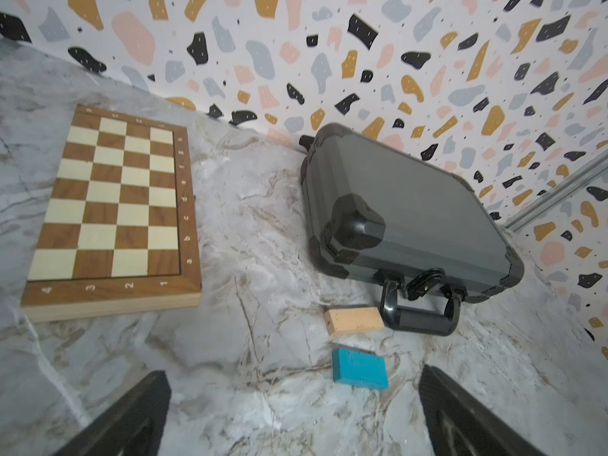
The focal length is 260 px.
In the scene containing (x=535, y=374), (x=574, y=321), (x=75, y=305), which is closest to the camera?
(x=75, y=305)

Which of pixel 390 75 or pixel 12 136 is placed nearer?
pixel 12 136

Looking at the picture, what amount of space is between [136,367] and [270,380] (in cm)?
11.4

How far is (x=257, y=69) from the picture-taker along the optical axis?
0.44 metres

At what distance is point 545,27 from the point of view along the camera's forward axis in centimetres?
44.7

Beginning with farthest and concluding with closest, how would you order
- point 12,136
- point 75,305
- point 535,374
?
point 535,374
point 12,136
point 75,305

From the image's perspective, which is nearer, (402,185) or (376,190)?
(376,190)

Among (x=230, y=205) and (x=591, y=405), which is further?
(x=591, y=405)

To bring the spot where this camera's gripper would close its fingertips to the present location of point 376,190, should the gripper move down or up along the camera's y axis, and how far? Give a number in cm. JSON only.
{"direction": "up", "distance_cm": 9.8}

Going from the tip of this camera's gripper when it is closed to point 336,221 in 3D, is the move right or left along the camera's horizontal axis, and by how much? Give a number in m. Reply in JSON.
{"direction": "right", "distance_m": 0.041}

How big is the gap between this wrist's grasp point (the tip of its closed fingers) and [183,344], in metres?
0.17

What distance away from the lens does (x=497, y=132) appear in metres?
0.57

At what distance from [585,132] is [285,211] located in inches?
27.22

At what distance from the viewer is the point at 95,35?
1.226 feet

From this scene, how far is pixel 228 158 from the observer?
40.6 cm

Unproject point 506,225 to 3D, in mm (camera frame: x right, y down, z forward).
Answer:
(597, -6, 780)

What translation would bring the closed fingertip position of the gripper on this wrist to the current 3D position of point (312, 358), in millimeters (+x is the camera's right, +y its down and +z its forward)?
(12, 76, 173)

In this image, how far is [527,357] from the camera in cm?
42.7

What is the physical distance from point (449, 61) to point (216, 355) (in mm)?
561

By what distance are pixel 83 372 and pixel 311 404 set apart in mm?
190

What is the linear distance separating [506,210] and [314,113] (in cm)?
62.4

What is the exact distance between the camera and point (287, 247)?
0.35 m

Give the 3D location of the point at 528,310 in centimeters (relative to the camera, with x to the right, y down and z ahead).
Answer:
(44.3, 15.4, 52.0)

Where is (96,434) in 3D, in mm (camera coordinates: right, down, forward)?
(-53, 49, 61)

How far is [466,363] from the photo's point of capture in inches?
14.22

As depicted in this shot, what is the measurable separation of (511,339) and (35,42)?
0.86 m

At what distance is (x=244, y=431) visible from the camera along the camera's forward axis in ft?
0.67
